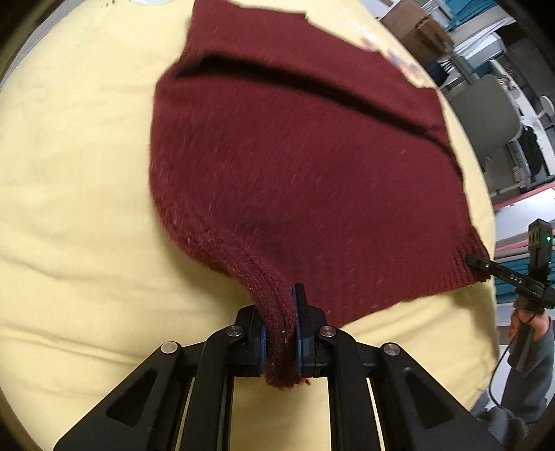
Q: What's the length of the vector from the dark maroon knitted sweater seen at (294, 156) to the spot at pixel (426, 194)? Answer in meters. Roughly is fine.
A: 0.16
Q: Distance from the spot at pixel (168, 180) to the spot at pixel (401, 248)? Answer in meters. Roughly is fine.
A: 0.19
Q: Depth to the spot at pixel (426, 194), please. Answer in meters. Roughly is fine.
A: 0.20
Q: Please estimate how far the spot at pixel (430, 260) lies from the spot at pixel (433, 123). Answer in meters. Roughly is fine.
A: 0.22
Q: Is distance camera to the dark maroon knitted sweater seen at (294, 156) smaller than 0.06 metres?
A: nope
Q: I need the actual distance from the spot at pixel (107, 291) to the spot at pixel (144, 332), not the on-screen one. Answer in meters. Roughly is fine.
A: 0.04
